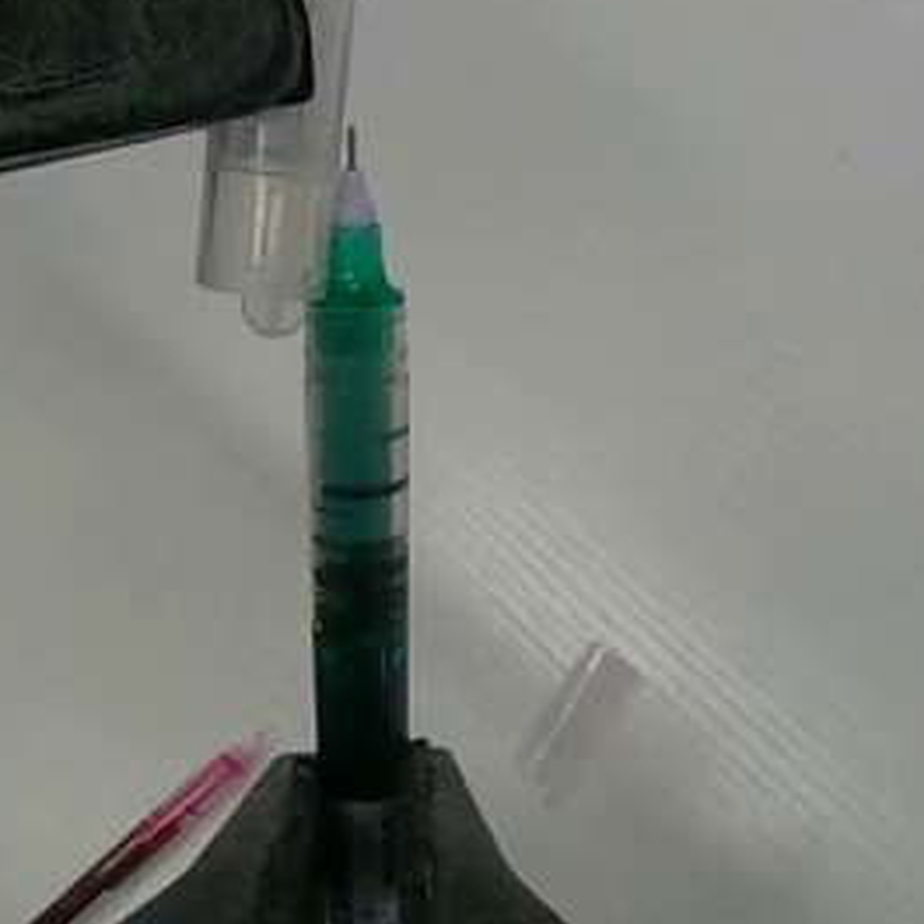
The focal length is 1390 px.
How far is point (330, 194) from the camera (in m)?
0.11
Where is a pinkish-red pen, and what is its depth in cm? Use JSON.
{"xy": [110, 876], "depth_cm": 39.8}
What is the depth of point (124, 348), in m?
0.46
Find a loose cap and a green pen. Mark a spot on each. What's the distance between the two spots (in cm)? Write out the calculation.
Loose cap: pixel (575, 708), depth ≈ 36.7 cm
Green pen: pixel (358, 502), depth ≈ 13.2 cm
Offset in the image plane ≈ 6.1 cm
Depth offset = 36.7 − 13.2 = 23.5 cm
Straight-line distance = √(offset in the image plane² + depth offset²) = √(6.1² + 23.5²) = 24.3 cm
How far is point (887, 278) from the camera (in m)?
0.38
